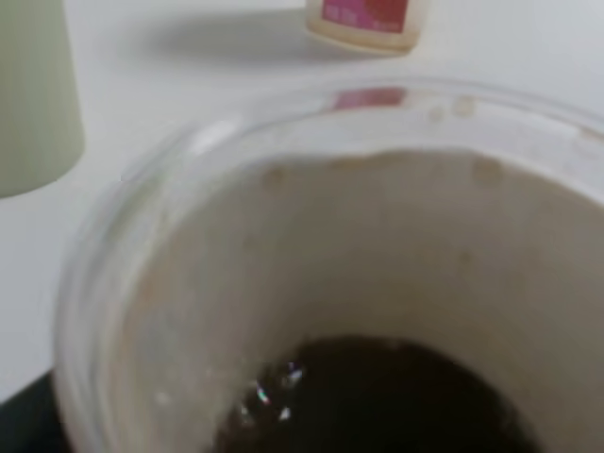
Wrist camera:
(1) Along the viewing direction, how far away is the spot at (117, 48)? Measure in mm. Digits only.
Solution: 265
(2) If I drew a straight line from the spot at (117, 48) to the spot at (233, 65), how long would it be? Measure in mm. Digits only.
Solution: 54
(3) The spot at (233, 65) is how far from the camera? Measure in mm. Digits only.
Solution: 260
